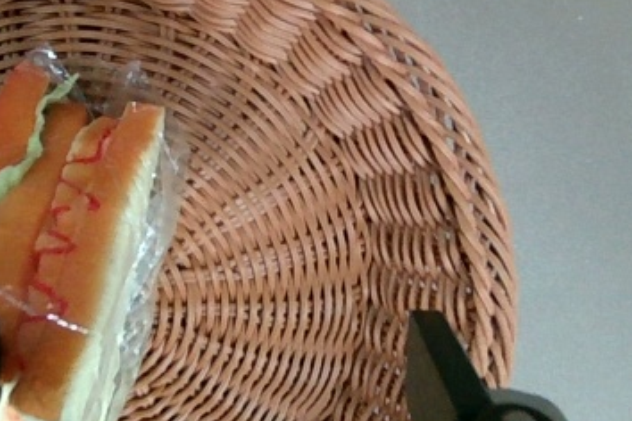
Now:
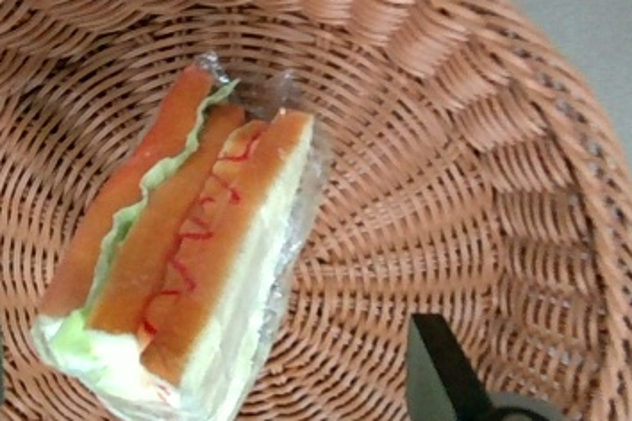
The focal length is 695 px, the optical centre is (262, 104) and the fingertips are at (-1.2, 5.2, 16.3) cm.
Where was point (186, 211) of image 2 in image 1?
[39, 224]
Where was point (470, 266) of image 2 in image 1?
[338, 258]
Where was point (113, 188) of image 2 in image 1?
out of view
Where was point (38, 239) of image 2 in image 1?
out of view
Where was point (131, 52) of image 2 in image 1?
out of view
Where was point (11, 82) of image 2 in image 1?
out of view
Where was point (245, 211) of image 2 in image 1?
[108, 217]
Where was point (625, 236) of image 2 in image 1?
[485, 210]
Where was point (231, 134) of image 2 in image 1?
[78, 134]
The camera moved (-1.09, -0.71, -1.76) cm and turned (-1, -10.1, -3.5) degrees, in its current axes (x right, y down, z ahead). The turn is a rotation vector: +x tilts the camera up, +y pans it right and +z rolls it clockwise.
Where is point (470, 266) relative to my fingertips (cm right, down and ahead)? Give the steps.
Same point in image 1: (338, 258)
Lens distortion: small
Without the rotation = (338, 258) rotated by (1, 10.1, 3.5) degrees = (455, 259)
Disparity in x = 455 - 470 = -15 px
Pixels from centre = 455 - 262 = 193 px
Depth = (focal length * move right - pixels from centre * move ahead) / disparity = (695 * (-1.09) - 193 * (-1.76)) / (-15) = (-757.55 - (-339.68)) / (-15) = -417.87 / (-15) = 27.9 cm
Right of the camera = (x - centre x) * depth / focal length = (470 - 262) * 27.9 / 695 = 8.3 cm
Down from the camera = (y - centre y) * depth / focal length = (266 - 104) * 27.9 / 695 = 6.5 cm
From the fingertips = (right, down, depth) - fingertips = (8.3, 6.5, 27.9) - (-1.2, 5.2, 16.3) = (9.5, 1.3, 11.6) cm
Would the fingertips close on that exact spot? no
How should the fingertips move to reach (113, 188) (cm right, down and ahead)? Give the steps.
Same point in image 1: out of view, so can't triangulate
Depth ~ 20.1 cm
Right of the camera = (x - centre x) * depth / focal length = (113 - 262) * 20.1 / 695 = -4.3 cm
Down from the camera = (y - centre y) * depth / focal length = (188 - 104) * 20.1 / 695 = 2.4 cm
From the fingertips = (right, down, depth) - fingertips = (-4.3, 2.4, 20.1) - (-1.2, 5.2, 16.3) = (-3.1, -2.8, 3.8) cm
Would the fingertips close on that exact spot? no
